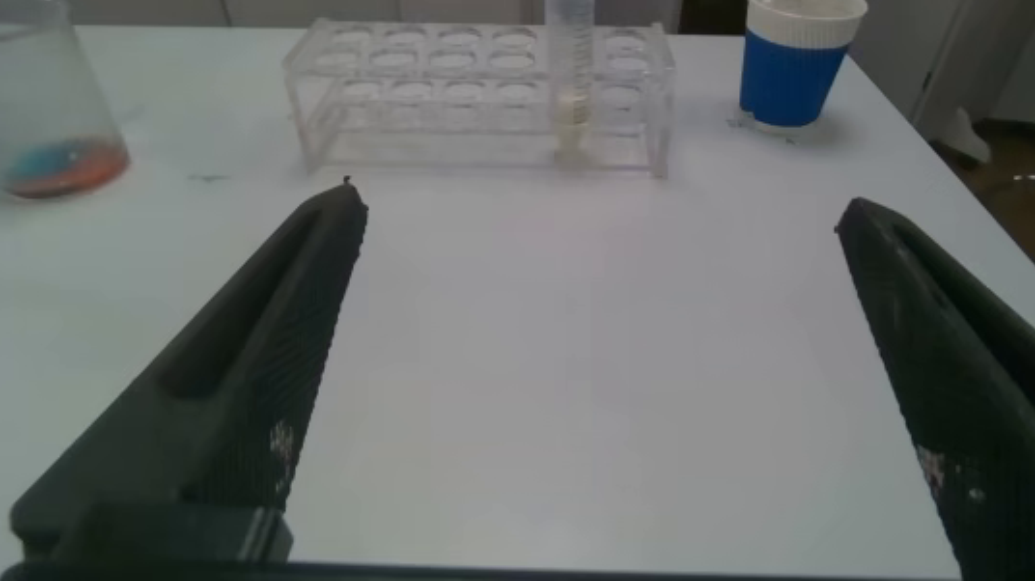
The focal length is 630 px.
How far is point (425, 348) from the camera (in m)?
0.301
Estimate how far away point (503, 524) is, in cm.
23.6
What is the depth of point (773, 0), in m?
0.432
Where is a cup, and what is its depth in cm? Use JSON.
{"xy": [806, 14], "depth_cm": 43.4}
